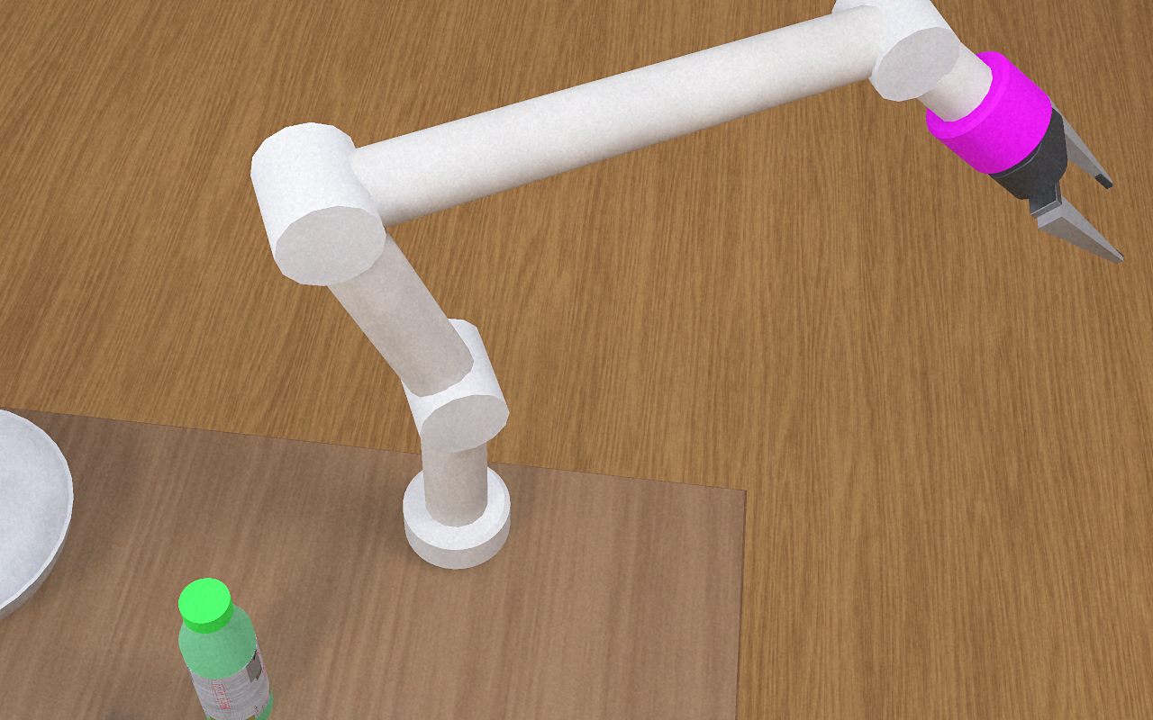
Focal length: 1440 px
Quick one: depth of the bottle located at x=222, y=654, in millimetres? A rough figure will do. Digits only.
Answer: 871
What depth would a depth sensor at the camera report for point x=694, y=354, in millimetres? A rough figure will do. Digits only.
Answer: 2187
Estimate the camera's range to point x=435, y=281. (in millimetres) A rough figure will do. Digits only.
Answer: 2255
